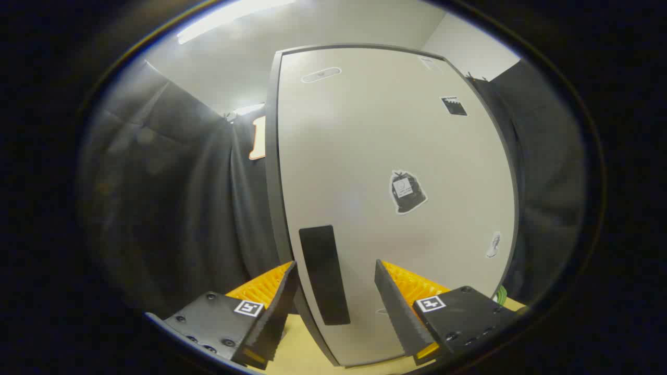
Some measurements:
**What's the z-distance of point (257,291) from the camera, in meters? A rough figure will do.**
0.08

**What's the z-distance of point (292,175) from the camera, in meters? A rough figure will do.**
0.17

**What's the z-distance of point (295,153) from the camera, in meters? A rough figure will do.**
0.17

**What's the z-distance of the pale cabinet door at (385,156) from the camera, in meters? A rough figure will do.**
0.16

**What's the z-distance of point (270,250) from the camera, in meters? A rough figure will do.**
0.61

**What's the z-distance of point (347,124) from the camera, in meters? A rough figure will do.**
0.16

